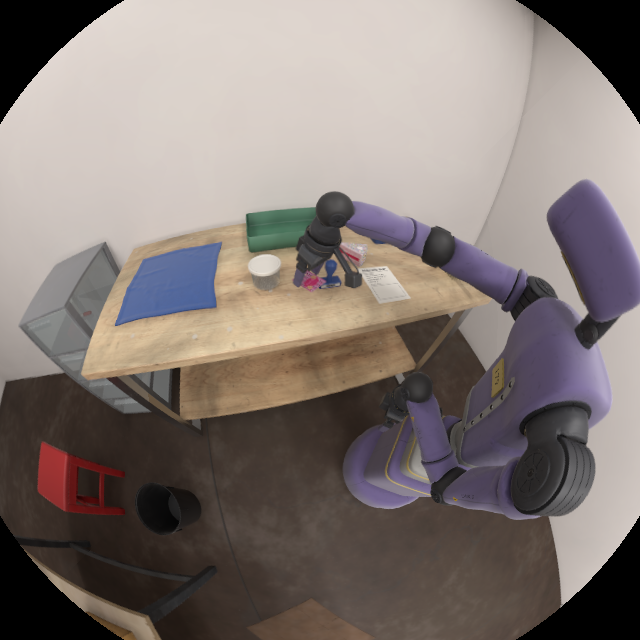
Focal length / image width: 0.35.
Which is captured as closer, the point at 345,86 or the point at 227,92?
the point at 227,92

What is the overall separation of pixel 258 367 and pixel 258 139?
954 millimetres

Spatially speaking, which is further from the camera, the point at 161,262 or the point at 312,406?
the point at 312,406

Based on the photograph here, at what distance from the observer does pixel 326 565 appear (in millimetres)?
602

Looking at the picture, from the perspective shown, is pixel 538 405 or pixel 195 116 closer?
pixel 538 405

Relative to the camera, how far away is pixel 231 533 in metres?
0.669

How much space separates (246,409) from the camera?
88.4cm

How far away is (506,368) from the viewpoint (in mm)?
280

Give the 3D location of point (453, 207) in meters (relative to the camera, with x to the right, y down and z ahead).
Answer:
(0.756, -0.637, 1.016)

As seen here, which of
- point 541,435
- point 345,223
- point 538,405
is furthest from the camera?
point 345,223

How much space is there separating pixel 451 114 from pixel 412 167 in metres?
0.361

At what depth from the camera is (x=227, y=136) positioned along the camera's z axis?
54.0cm

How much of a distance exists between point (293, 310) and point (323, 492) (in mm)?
919

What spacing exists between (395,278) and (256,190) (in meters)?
0.598

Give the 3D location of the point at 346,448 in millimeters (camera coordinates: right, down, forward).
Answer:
(136, 657, 1024)

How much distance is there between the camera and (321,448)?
3.339 feet

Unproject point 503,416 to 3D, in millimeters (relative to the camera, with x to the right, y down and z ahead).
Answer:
(271, 143, 235)

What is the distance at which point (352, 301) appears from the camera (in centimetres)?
56.4

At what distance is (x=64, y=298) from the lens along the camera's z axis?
0.390m

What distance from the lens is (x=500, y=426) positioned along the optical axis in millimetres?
233

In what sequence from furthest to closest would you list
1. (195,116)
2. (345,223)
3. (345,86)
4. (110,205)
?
1. (110,205)
2. (345,86)
3. (195,116)
4. (345,223)

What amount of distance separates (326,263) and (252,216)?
0.430 meters

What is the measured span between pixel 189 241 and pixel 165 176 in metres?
0.276
